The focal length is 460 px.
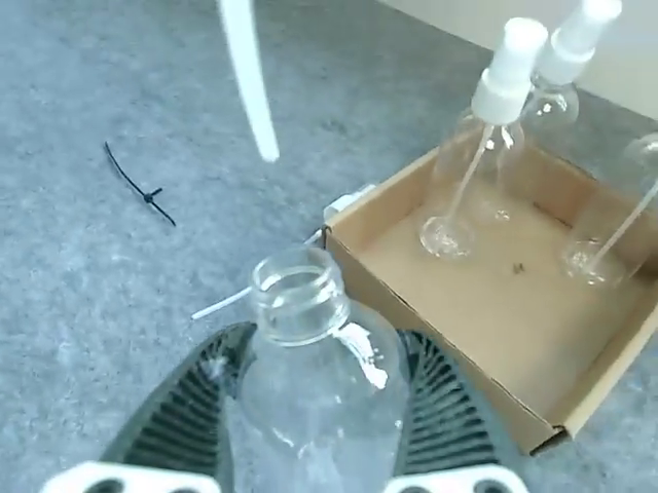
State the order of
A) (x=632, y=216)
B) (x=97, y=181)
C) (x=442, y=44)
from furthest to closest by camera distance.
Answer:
1. (x=442, y=44)
2. (x=97, y=181)
3. (x=632, y=216)

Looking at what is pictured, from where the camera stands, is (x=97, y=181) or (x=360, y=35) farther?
(x=360, y=35)

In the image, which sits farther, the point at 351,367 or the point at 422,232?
the point at 422,232

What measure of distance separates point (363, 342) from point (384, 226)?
0.634ft

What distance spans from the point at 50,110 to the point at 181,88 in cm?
10.5

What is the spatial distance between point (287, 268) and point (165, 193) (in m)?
0.246

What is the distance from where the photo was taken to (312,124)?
14.87 inches

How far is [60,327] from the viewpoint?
25.6 cm

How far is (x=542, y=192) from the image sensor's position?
0.316 meters

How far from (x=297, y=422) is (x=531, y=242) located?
242 millimetres

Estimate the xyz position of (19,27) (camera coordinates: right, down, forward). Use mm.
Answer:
(-326, -223, 466)

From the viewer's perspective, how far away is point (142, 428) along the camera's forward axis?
82mm

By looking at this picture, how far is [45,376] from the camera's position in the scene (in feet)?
0.782

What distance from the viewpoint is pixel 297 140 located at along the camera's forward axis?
14.38 inches

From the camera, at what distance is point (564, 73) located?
23.3cm

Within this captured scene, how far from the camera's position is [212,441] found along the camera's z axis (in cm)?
8.8

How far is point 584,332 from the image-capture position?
0.263m

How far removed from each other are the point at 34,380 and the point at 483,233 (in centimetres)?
27.2

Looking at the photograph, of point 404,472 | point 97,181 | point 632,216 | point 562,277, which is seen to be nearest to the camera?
point 404,472

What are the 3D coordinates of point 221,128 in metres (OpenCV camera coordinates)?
(-0.095, -0.095, 0.371)

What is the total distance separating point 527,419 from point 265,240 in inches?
7.11

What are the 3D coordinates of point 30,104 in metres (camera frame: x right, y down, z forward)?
(-0.257, -0.118, 0.384)

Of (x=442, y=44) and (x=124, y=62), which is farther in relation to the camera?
(x=442, y=44)
